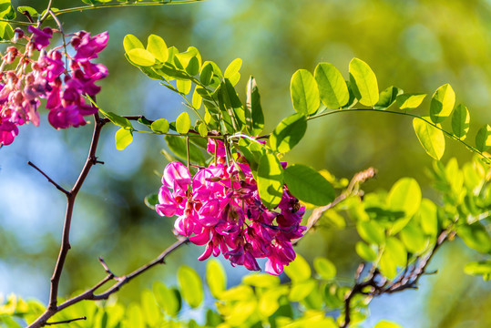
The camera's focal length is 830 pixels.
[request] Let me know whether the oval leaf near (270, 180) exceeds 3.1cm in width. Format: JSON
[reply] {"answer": false}
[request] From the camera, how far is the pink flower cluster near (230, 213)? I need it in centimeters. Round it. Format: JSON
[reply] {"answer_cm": 49}
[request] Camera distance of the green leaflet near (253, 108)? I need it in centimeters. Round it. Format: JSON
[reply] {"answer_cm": 53}
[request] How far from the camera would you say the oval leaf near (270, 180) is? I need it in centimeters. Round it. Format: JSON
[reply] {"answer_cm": 48}
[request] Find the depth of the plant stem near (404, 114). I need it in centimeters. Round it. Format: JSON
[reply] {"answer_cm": 53}
